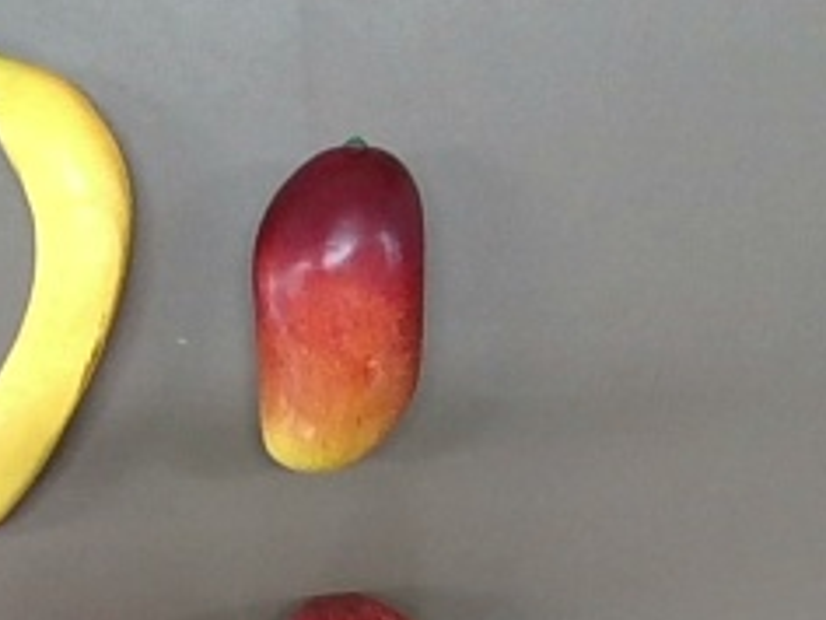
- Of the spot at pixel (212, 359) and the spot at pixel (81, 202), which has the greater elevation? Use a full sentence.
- The one that's higher is the spot at pixel (81, 202).
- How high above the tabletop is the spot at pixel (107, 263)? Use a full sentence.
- Measured up from the tabletop, the spot at pixel (107, 263) is at 1 in.
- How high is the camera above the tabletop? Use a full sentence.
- The camera is 21 in above the tabletop.
